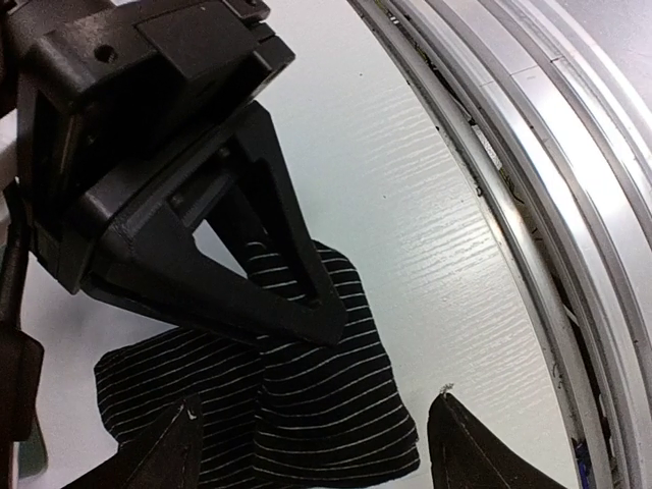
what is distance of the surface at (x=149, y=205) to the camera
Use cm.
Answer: about 6.6 centimetres
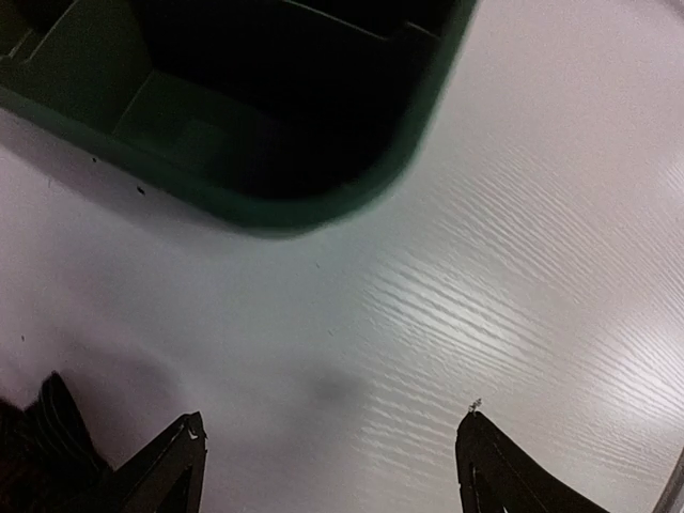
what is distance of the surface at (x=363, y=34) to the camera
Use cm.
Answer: about 8.6 centimetres
